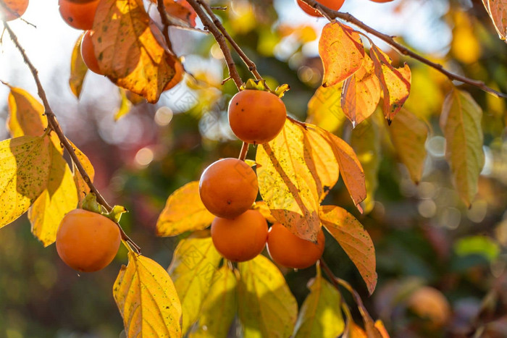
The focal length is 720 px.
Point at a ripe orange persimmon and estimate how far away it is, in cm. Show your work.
Position in the image: (87, 240)
Opposite edges: (58, 229), (116, 251)
Size in the image = sqrt((116 - 58)^2 + (251 - 229)^2) = 62 px
Actual size: about 5.8 cm
Distance from the camera = focal length * actual size / size in the image = 720 * 5.8 / 62 = 67.4 cm
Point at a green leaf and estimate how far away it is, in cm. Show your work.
Position in the image: (463, 142)
Opposite edges: (458, 90), (469, 205)
Size in the image = sqrt((469 - 458)^2 + (205 - 90)^2) = 116 px
Actual size: about 13.5 cm
Distance from the camera = focal length * actual size / size in the image = 720 * 13.5 / 116 = 83.8 cm
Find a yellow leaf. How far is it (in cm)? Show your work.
Position in the image: (295, 177)
Opposite edges: (290, 121), (300, 237)
Size in the image = sqrt((300 - 290)^2 + (237 - 121)^2) = 116 px
Actual size: about 11.4 cm
Distance from the camera = focal length * actual size / size in the image = 720 * 11.4 / 116 = 70.8 cm
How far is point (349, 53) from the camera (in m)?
0.657
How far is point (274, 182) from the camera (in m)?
0.694
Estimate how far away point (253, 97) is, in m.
0.652
